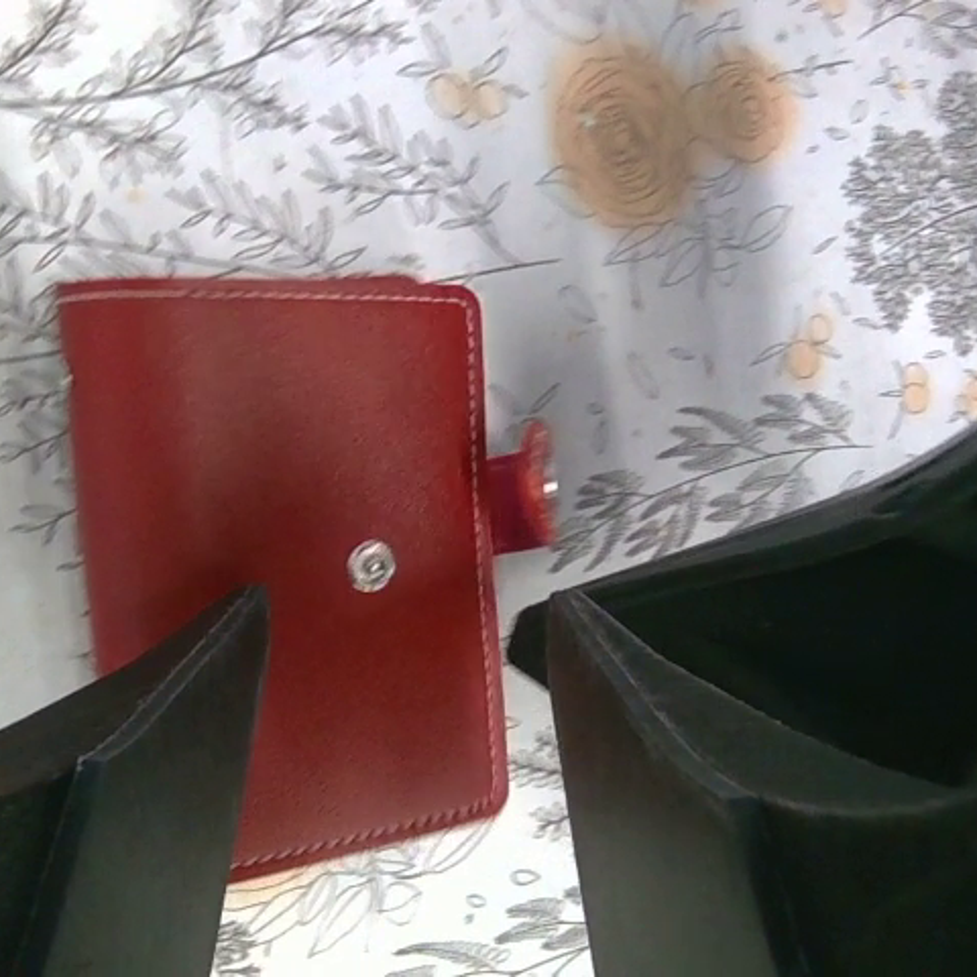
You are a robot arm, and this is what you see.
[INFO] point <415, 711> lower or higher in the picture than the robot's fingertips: Lower
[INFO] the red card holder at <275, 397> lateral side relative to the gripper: Left
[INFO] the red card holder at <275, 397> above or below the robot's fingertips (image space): Above
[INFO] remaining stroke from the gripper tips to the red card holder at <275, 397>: 3.2 cm
